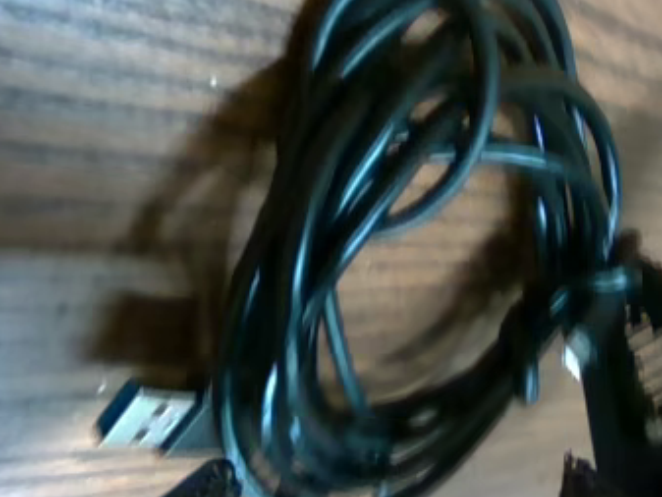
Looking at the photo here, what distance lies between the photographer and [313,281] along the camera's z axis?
111 millimetres

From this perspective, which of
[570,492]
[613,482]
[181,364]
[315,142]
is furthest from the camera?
[613,482]

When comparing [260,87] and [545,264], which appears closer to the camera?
[260,87]

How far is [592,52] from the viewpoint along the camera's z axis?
16.1cm

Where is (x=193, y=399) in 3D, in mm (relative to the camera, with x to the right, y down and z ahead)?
(-27, 30, 129)

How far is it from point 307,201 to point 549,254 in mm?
93

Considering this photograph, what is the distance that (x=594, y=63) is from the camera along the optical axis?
0.539ft

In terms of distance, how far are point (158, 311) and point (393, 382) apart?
83mm

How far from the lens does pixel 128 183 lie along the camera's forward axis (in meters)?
0.104

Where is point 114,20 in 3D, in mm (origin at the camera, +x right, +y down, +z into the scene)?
(-29, -31, 91)

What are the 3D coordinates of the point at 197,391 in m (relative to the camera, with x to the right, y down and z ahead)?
(-0.026, 0.029, 0.132)

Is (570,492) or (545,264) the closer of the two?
(570,492)

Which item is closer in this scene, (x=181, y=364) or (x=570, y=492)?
(x=570, y=492)

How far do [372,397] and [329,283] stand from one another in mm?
76

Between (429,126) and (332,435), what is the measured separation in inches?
2.60

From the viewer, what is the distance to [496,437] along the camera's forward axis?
24.9 cm

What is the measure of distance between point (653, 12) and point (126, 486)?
0.178 metres

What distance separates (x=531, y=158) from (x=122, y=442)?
101 millimetres

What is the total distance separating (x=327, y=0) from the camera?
0.353 feet

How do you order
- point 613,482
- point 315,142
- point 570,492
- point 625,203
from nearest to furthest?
point 570,492 → point 315,142 → point 613,482 → point 625,203

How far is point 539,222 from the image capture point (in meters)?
0.167

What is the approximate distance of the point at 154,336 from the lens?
121 mm

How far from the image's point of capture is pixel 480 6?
11.0 centimetres
